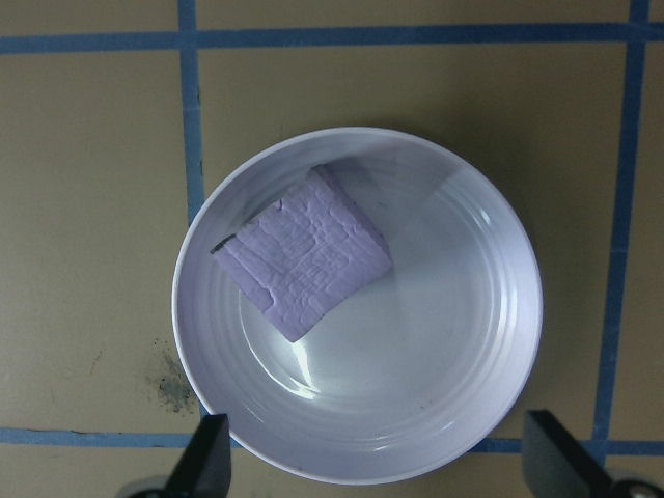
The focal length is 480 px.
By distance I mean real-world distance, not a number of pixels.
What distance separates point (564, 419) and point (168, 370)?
242 millimetres

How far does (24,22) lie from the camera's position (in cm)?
26.4

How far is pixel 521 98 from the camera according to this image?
25.8 centimetres

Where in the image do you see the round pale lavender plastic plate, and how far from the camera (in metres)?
(489, 342), 0.273 metres

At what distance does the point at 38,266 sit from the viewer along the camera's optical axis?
287 mm

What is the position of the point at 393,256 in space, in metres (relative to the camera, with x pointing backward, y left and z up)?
(-0.273, -0.032, -0.006)

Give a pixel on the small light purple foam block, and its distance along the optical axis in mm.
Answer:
(305, 264), 222 mm

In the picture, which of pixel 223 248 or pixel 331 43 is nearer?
pixel 223 248

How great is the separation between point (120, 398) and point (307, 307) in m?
0.157

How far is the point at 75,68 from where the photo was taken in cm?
26.7

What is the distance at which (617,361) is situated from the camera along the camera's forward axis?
11.04 inches

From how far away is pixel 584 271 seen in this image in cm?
27.2

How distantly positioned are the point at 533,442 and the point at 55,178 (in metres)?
0.278

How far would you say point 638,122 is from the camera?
0.845 ft

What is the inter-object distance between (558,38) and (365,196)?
0.430 ft

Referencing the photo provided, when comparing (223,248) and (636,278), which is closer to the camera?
(223,248)

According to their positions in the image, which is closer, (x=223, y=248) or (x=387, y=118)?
(x=223, y=248)

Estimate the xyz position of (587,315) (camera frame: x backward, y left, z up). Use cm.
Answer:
(-27.7, -14.4, -4.0)

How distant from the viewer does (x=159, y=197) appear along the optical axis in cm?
27.7
